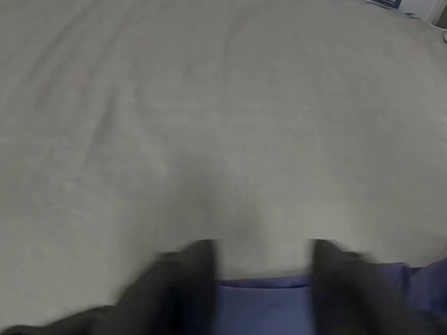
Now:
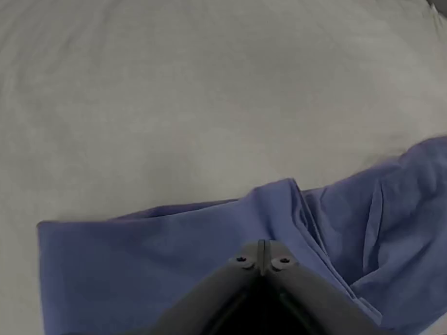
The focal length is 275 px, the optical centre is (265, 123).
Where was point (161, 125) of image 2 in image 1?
[294, 188]
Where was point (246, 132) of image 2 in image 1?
[364, 207]
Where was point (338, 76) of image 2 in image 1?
[431, 159]
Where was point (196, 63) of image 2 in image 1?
[319, 125]
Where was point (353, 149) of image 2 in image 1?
[438, 233]
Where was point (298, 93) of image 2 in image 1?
[402, 173]
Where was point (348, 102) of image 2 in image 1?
[438, 187]
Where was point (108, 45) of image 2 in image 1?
[233, 83]
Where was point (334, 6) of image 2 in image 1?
[427, 76]
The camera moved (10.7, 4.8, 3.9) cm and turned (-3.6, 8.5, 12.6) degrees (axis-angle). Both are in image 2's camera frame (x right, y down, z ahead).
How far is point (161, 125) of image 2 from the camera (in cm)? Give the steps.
Match in image 1: (294, 188)
Lens distortion: too large to triangulate
Estimated depth ≈ 26.9 cm
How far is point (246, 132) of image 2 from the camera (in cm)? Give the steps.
Match in image 1: (364, 207)
Lens distortion: too large to triangulate
Estimated depth ≈ 28.4 cm
